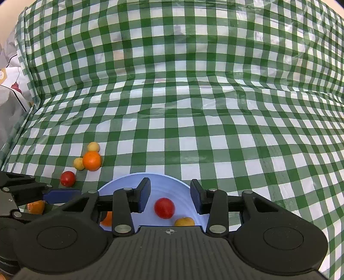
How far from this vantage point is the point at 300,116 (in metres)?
0.354

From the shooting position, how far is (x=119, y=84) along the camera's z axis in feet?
1.475

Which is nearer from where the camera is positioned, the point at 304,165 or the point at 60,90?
the point at 304,165

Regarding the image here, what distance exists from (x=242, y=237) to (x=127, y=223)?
0.156 feet

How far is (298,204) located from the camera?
21.2cm

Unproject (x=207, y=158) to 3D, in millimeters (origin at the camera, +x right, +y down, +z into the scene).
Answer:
(69, 26, 290)

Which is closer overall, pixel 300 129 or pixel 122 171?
pixel 122 171

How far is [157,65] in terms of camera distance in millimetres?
441

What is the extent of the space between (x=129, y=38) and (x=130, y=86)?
0.477 feet

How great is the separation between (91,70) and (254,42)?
1.699ft

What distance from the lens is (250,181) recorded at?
10.14 inches

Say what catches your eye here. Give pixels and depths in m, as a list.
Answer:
- tomato [164, 208]: 0.217 m

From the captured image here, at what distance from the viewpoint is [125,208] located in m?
0.074

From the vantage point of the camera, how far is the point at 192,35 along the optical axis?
0.379 m

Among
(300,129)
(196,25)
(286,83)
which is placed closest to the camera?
(300,129)

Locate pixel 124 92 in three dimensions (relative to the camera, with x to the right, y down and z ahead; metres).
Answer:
(-0.127, -0.144, 0.417)

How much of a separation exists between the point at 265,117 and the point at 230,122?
107mm

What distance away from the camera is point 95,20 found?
0.323 meters
